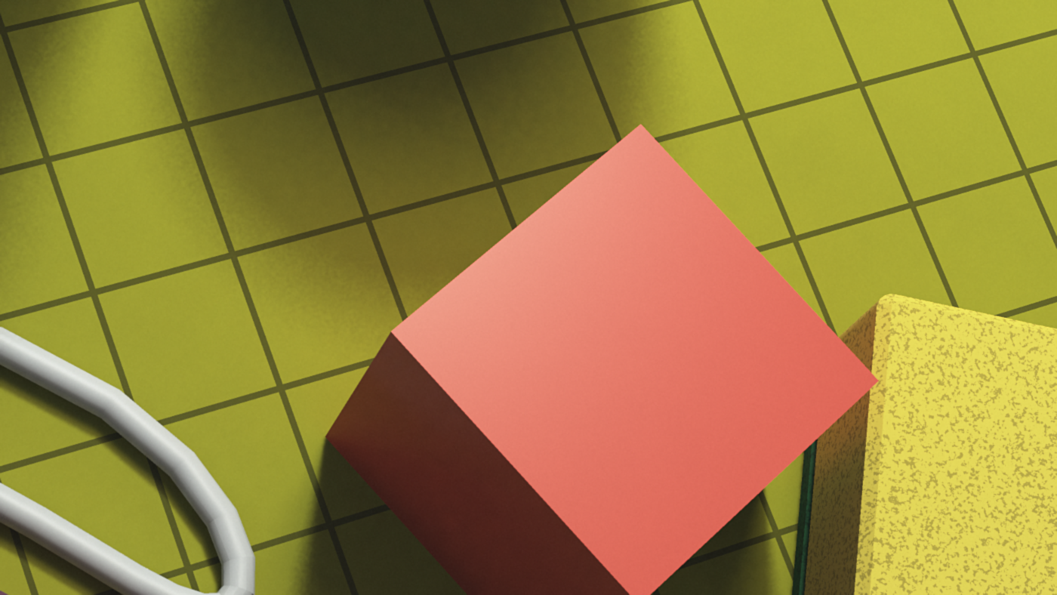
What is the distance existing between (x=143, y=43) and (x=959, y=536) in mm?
169

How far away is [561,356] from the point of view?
42.8 cm

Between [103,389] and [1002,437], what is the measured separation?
15.4 cm

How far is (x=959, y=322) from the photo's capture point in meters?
0.472

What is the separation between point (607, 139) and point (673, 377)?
0.087 m

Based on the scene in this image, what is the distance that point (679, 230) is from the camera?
44.1 centimetres

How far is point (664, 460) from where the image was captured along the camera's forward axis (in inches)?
16.79

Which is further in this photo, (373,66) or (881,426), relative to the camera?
(373,66)

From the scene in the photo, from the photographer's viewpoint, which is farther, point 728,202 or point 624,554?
point 728,202

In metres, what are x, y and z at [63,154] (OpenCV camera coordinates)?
(-0.082, -0.025, 0.480)

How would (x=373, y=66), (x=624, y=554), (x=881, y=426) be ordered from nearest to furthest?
(x=624, y=554) < (x=881, y=426) < (x=373, y=66)

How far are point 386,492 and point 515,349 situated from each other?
5.4 cm

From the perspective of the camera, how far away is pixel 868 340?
1.548 feet

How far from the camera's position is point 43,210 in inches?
18.71

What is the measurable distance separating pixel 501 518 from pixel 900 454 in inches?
2.83

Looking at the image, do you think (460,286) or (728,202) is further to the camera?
(728,202)

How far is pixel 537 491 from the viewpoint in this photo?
419mm

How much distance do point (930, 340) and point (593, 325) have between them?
0.231 feet

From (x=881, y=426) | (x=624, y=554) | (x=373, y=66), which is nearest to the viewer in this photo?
(x=624, y=554)

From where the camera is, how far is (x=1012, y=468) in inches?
18.31

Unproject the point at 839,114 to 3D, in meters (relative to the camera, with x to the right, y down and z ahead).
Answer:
(0.060, -0.035, 0.522)

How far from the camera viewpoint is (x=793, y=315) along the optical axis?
17.35 inches

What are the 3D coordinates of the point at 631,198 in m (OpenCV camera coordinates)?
(0.017, -0.016, 0.440)
